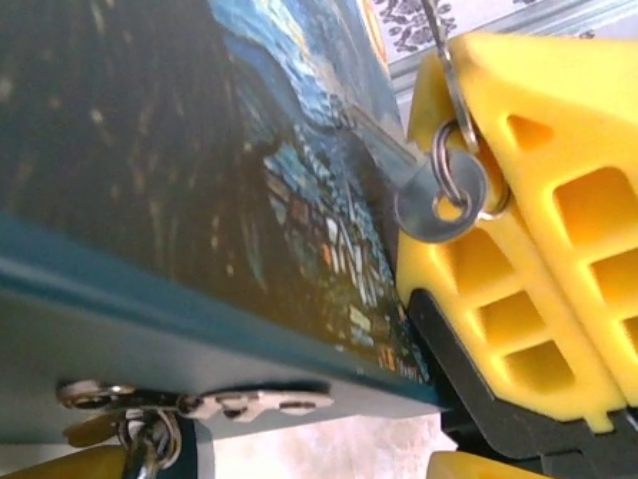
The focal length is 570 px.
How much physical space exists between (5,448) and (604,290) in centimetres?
10.6

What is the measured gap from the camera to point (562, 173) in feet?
0.264

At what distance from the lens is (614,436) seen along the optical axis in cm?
9.4

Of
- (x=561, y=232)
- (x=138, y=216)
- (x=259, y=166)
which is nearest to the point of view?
(x=138, y=216)

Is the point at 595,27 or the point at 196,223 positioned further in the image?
the point at 595,27

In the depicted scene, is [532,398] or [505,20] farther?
[505,20]

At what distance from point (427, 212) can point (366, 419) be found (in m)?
0.237

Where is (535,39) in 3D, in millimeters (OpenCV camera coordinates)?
(33, -31, 90)

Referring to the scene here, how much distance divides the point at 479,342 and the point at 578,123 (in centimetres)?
3.8

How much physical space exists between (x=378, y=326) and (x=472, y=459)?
26 mm

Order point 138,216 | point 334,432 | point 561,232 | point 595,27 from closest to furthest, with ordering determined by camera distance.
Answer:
1. point 138,216
2. point 561,232
3. point 334,432
4. point 595,27

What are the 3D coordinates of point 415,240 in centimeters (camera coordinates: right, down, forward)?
(1.6, 0.0, 9.4)

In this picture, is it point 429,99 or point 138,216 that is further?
point 429,99

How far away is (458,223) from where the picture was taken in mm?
87

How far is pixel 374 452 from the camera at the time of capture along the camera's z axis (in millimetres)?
296

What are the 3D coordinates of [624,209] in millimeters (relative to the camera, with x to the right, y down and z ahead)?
(43, -4, 82)

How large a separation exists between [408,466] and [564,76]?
1.039 feet

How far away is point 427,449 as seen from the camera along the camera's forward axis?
40.8 centimetres

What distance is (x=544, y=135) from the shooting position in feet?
0.264

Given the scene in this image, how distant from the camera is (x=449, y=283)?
9.5 centimetres

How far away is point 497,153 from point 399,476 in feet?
0.951

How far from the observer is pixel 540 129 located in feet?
0.266

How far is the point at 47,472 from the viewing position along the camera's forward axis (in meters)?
0.075
